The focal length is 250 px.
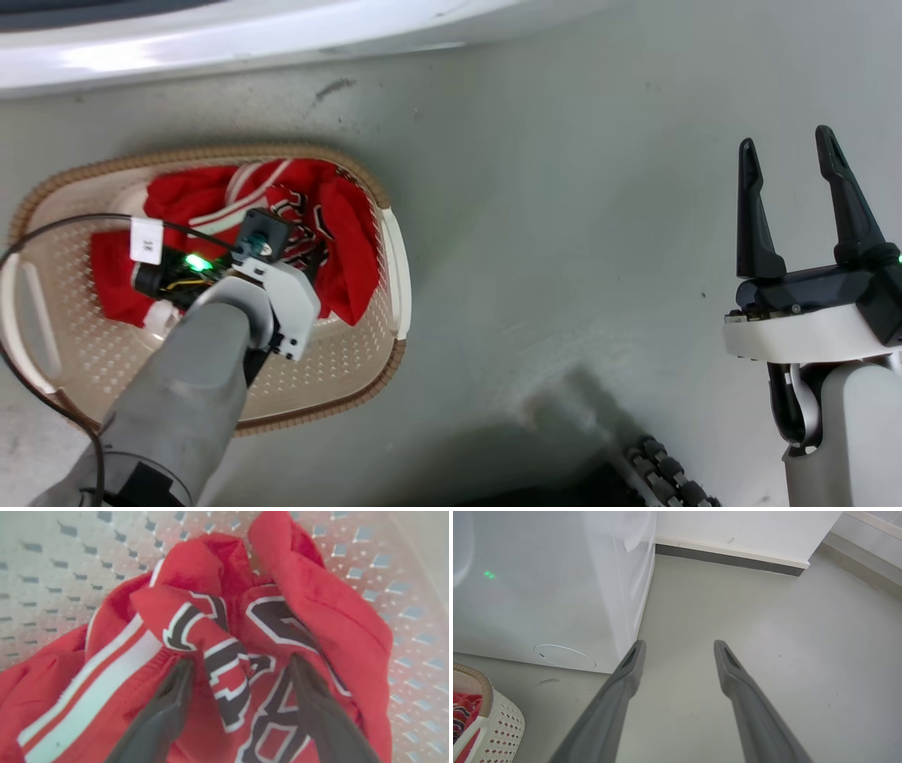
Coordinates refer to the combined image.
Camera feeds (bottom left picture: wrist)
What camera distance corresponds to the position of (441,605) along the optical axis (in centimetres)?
9.5

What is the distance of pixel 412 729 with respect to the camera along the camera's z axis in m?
0.138

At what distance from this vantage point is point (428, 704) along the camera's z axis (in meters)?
0.123

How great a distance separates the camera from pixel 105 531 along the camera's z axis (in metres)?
0.100

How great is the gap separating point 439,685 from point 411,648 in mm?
23

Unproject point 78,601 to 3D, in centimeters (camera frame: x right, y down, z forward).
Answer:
(-7.6, -1.8, 14.0)

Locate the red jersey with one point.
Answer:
[274,625]

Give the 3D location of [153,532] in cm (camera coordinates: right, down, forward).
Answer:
(-3.0, -4.5, 11.1)

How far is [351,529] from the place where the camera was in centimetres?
10.8

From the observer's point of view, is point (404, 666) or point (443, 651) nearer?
point (443, 651)

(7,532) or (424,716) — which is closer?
(7,532)

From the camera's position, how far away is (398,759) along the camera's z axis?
0.495 ft

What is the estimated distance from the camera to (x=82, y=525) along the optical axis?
0.094 meters

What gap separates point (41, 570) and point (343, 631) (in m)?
0.124

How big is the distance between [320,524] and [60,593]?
0.128 metres

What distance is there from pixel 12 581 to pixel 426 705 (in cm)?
20.5

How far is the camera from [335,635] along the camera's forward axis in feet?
0.317

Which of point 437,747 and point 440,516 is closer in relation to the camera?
point 440,516
